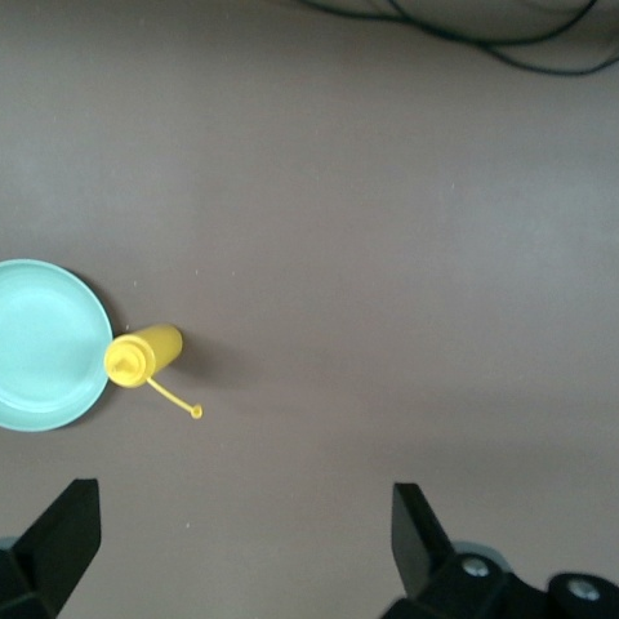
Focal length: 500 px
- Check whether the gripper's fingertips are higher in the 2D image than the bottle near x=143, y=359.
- No.
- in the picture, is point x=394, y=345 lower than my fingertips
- No.
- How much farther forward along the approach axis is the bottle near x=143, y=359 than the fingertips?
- 0.285 metres.
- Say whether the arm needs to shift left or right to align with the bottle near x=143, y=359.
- Left.
